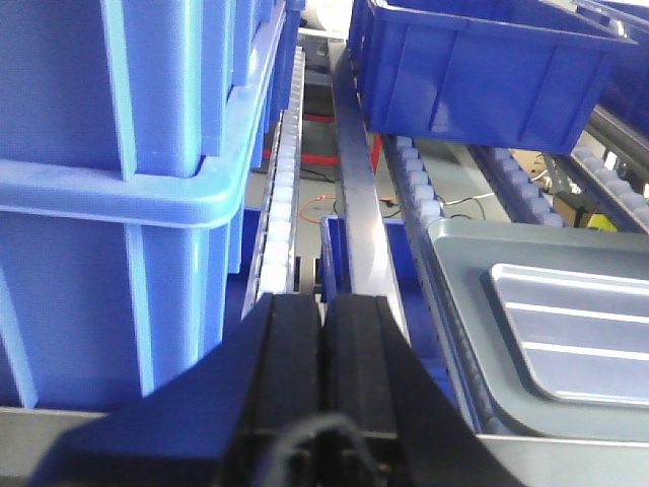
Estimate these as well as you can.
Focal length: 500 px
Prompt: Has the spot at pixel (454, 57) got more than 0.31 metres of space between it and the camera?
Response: Yes.

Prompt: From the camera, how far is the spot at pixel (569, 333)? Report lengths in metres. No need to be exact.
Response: 0.41

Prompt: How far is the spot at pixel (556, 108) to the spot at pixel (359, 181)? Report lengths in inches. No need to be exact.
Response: 12

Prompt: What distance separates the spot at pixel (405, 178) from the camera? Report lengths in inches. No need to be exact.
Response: 25

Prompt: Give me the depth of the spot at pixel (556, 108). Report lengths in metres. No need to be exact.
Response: 0.68

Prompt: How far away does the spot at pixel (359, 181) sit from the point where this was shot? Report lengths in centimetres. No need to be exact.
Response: 58

